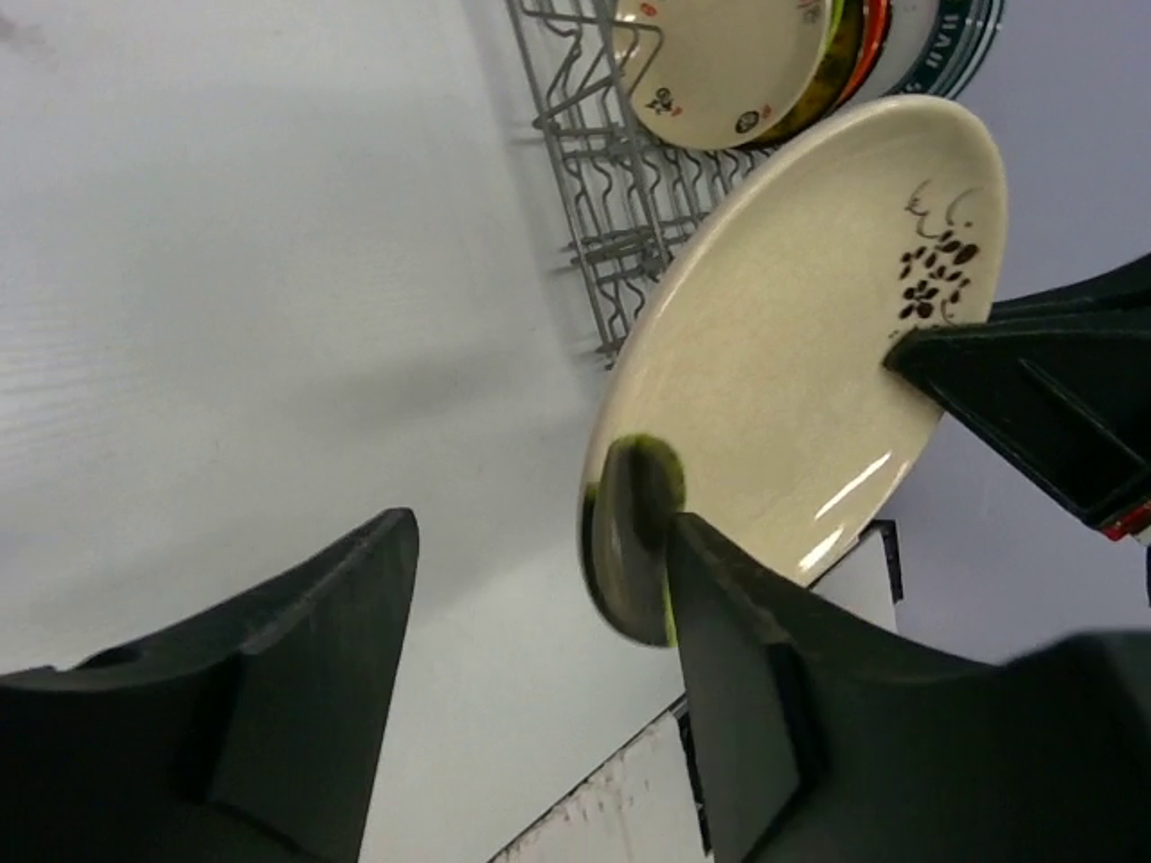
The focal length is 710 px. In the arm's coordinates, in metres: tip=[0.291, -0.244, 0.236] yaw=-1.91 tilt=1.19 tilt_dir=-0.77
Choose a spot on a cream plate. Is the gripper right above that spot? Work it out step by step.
Cream plate: pixel (727, 72)
Spot straight below the gripper: (542, 523)
Offset right in the picture ≈ 0.286 m
Offset up in the picture ≈ 0.307 m
Picture right, in the arm's axes = (cos(yaw), sin(yaw)) = (cos(-1.91), sin(-1.91)) = (-0.333, -0.943)
Picture up, in the arm's axes = (-sin(yaw), cos(yaw)) = (0.943, -0.333)
Move = offset right × picture right + offset up × picture up = 0.286 × (-0.333, -0.943) + 0.307 × (0.943, -0.333) = (0.194, -0.372) m
Target = tip + move = (0.291, -0.244) + (0.194, -0.372) = (0.485, -0.616) m
Length of the move = √(0.194² + (-0.372)²) = 0.420 m
Lined up (within 0.02 m)? 0.420 ≥ 0.02, so no
